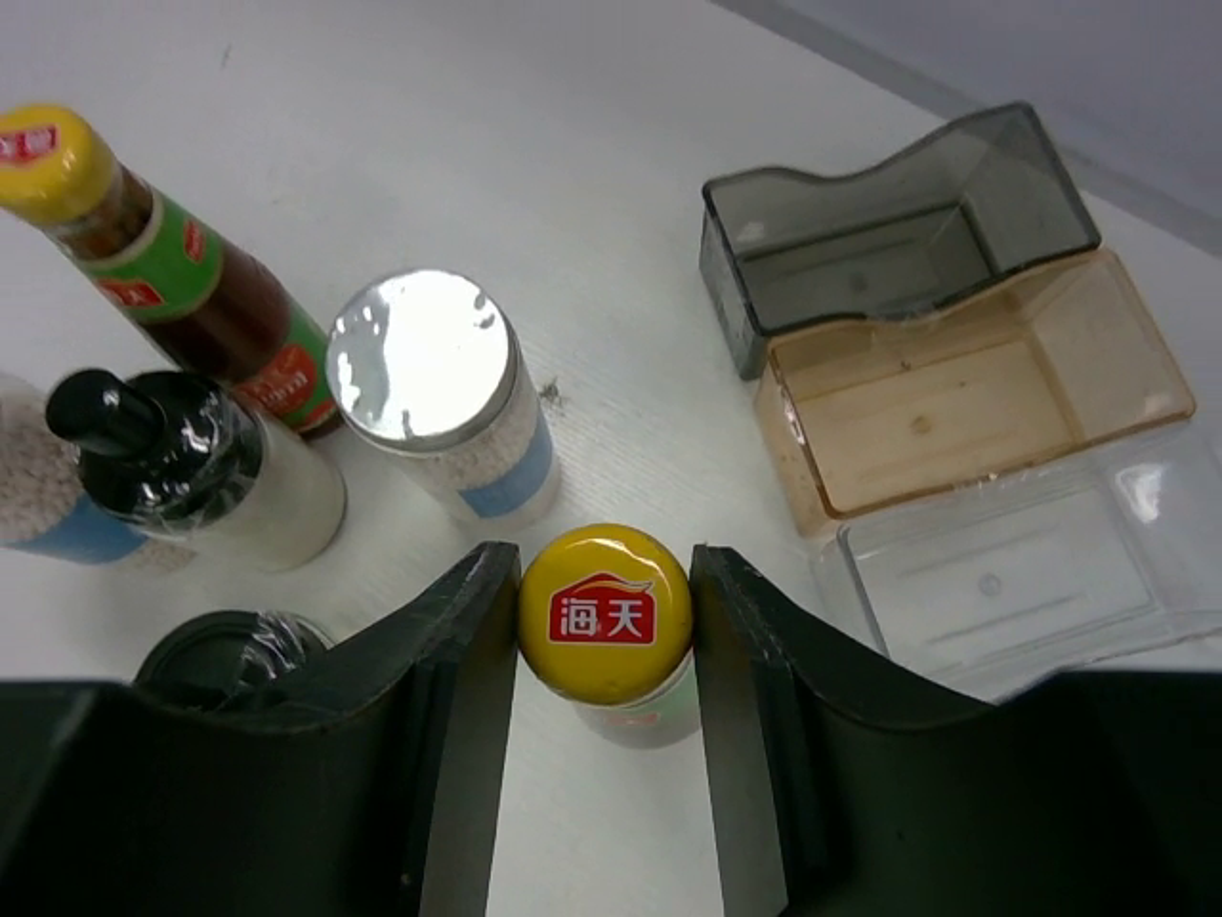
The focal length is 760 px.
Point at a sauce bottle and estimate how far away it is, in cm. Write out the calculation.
Location: (214, 310)
Edges: (131, 319), (207, 226)
Apparent size = sqrt((207 - 131)**2 + (319 - 226)**2) = 120 px
Actual size ~ 4.1 cm
Depth = focal length * actual size / apparent size = 760 * 4.1 / 120 = 26.0 cm
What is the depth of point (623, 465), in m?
0.367
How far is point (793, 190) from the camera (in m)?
0.357
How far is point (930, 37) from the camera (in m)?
0.430
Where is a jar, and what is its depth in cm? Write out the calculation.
Location: (426, 367)
Edges: (362, 435), (528, 375)
Apparent size = sqrt((528 - 362)**2 + (435 - 375)**2) = 177 px
Actual size ~ 5.4 cm
Depth = focal length * actual size / apparent size = 760 * 5.4 / 177 = 23.2 cm
